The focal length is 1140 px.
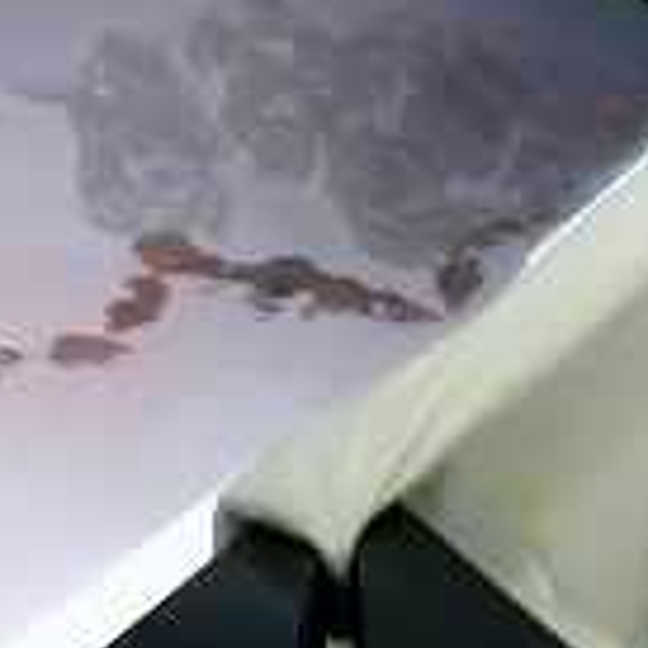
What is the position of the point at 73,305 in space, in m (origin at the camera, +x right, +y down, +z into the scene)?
(-0.167, -0.013, 0.759)

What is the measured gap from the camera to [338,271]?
829 millimetres

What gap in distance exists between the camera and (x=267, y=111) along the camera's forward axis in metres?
0.90

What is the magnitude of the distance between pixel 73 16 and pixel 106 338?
0.30 m

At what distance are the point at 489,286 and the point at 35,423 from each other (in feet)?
1.15

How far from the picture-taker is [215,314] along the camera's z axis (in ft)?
2.56

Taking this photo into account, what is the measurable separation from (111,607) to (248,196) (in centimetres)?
32.9

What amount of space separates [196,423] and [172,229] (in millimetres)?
157

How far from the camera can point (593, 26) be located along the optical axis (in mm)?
1058

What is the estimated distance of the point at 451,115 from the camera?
947mm

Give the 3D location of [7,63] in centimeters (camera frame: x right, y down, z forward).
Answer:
(-23.9, -19.6, 86.0)

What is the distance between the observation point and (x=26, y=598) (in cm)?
64.4

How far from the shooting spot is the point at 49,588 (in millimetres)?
651

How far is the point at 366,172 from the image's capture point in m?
0.89

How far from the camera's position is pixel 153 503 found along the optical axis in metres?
0.70

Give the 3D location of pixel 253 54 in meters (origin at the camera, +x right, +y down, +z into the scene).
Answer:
(-0.058, -0.220, 0.930)

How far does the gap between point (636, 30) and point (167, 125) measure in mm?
477

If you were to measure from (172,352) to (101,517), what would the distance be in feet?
0.41
